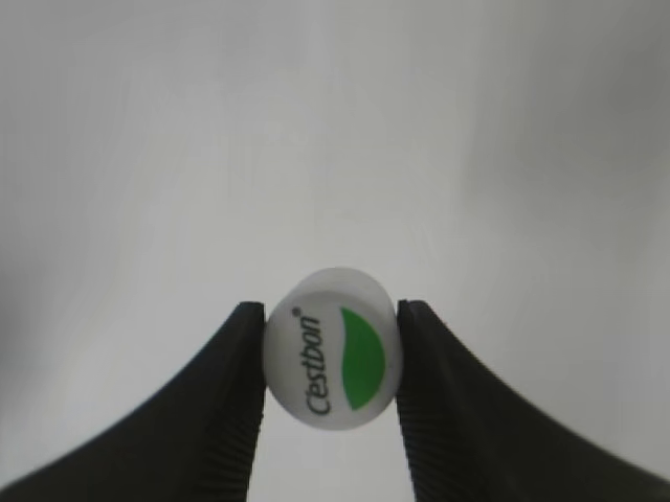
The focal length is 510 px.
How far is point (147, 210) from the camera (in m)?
0.20
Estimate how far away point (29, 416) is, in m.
0.23
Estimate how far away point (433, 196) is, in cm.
18.1
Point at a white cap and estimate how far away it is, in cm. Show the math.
Pixel: (331, 339)
Endpoints: (263, 348), (401, 348)
Apparent size = 401 - 263 = 138 px
Physical size ≈ 2.8 cm
Distance = focal length · physical size / apparent size = 510 · 2.8 / 138 = 10.3 cm
